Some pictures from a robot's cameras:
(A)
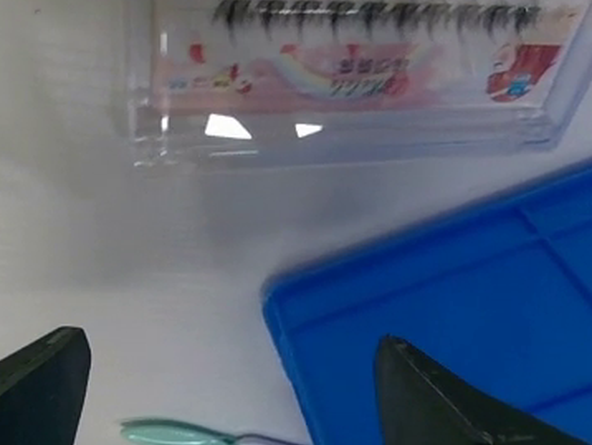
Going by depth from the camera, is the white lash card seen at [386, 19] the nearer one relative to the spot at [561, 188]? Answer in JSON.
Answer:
{"estimate": true}
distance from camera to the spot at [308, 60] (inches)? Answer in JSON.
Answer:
{"estimate_in": 6.1}
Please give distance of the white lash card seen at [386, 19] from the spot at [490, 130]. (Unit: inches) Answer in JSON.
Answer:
{"estimate_in": 2.1}
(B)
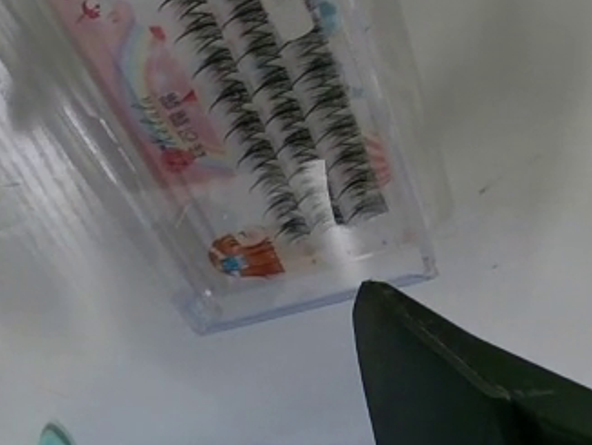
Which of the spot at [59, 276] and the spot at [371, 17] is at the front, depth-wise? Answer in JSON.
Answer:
{"estimate": "spot at [371, 17]"}
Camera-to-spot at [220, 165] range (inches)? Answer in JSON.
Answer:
{"estimate_in": 6.4}
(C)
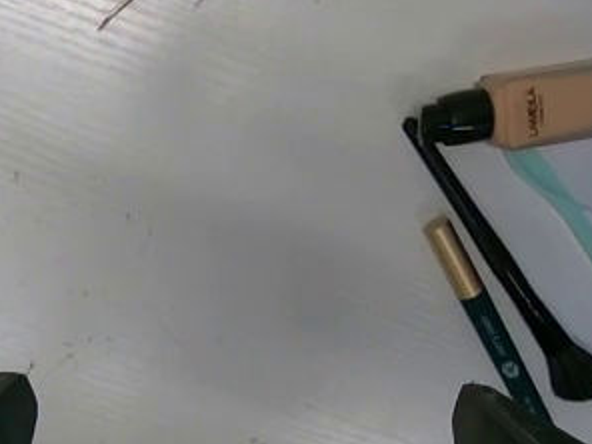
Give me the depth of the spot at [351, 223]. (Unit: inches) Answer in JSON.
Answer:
{"estimate_in": 14.6}
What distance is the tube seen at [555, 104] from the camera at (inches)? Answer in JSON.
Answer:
{"estimate_in": 13.5}
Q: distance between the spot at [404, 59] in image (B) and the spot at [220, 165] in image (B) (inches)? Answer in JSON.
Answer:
{"estimate_in": 1.8}
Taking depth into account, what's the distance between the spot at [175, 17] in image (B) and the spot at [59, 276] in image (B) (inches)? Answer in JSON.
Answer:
{"estimate_in": 3.3}
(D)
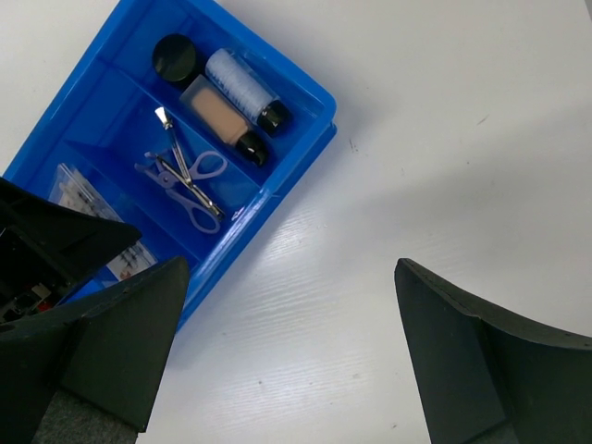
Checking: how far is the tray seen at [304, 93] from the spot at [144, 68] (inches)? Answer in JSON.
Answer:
{"estimate_in": 6.9}
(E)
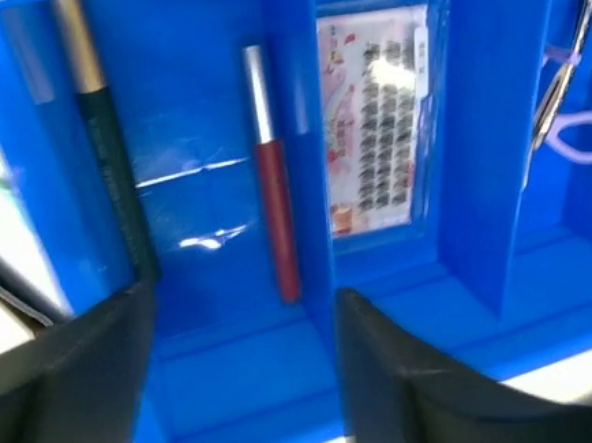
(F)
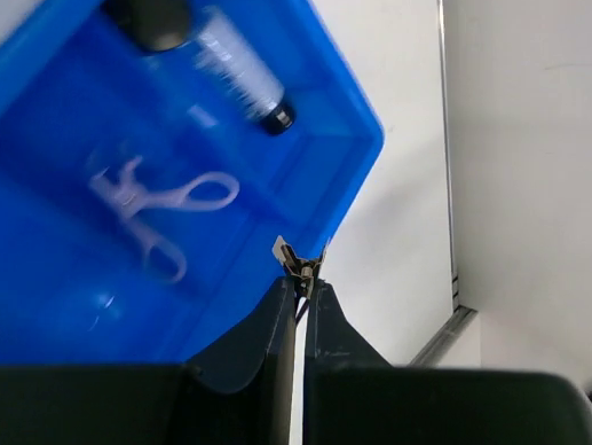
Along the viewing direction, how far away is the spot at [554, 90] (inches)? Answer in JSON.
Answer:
{"estimate_in": 19.9}
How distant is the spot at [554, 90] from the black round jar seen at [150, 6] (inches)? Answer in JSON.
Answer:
{"estimate_in": 18.0}
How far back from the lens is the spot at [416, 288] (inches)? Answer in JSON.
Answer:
{"estimate_in": 22.8}
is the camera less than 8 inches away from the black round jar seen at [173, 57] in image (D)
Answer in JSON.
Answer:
{"estimate": false}
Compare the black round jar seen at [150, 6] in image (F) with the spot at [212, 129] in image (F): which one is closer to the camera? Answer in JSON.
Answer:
{"estimate": "black round jar seen at [150, 6] in image (F)"}
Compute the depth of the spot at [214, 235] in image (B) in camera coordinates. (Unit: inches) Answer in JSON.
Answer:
{"estimate_in": 7.0}
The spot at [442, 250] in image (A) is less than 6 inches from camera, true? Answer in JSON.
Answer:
{"estimate": false}
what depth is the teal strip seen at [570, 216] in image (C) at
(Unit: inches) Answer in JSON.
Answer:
{"estimate_in": 15.2}
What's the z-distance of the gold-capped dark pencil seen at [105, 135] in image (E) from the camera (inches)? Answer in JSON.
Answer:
{"estimate_in": 7.8}
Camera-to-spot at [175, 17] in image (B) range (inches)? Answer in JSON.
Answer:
{"estimate_in": 5.4}
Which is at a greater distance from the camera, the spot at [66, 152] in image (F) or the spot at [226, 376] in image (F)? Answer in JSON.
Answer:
{"estimate": "spot at [66, 152] in image (F)"}
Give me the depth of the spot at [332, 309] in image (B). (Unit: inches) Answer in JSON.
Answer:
{"estimate_in": 7.9}
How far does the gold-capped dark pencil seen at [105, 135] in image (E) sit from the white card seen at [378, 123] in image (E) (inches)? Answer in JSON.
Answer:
{"estimate_in": 4.7}
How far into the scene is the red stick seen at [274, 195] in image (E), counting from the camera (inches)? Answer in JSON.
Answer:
{"estimate_in": 9.3}
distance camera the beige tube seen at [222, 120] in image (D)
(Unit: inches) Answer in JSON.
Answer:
{"estimate_in": 13.1}
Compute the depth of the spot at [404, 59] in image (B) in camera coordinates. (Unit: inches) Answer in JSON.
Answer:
{"estimate_in": 5.8}
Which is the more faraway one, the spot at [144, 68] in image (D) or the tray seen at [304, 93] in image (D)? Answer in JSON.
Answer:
{"estimate": "spot at [144, 68] in image (D)"}
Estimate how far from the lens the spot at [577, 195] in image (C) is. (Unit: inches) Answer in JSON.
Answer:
{"estimate_in": 15.2}
